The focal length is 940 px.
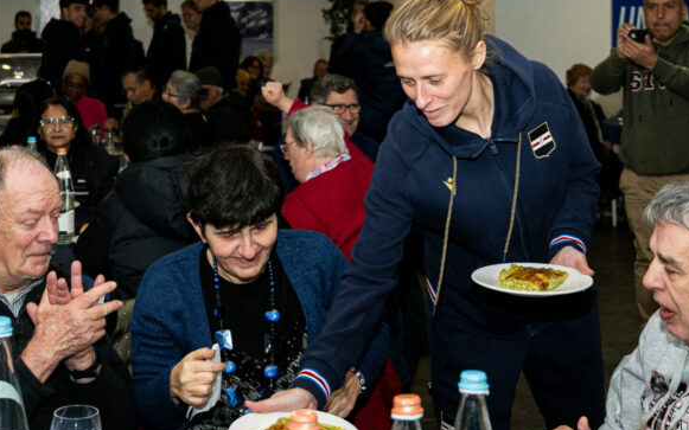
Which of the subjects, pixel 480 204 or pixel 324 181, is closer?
pixel 480 204

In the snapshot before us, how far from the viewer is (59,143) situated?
5.49 metres

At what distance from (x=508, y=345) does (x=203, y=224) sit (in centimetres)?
94

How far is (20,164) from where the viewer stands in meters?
2.30

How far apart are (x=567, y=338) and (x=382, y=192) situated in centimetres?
69

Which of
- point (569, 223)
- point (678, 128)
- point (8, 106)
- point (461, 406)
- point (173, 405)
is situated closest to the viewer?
point (461, 406)

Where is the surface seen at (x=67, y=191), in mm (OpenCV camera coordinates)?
(-1358, -116, 4595)

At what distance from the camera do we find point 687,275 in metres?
1.90

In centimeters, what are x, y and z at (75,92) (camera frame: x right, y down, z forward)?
(-226, -102, 790)

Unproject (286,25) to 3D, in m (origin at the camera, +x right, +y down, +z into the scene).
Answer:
(-0.92, -2.99, 14.89)

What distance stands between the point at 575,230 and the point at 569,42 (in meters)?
9.27

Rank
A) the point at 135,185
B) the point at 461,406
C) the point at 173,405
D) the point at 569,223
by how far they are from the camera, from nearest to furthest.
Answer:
the point at 461,406 → the point at 173,405 → the point at 569,223 → the point at 135,185

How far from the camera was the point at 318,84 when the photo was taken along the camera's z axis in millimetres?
5400

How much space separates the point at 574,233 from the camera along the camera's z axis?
2632 mm

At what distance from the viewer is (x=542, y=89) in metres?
2.59

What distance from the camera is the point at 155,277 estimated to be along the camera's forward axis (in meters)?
2.39

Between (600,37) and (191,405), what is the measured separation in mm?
10285

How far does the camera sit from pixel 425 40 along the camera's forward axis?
2251mm

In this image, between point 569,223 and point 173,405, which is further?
point 569,223

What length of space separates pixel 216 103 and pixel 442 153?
542cm

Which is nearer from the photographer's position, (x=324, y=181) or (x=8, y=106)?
(x=324, y=181)

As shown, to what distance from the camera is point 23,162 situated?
2.31m

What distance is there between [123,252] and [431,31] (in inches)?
70.2
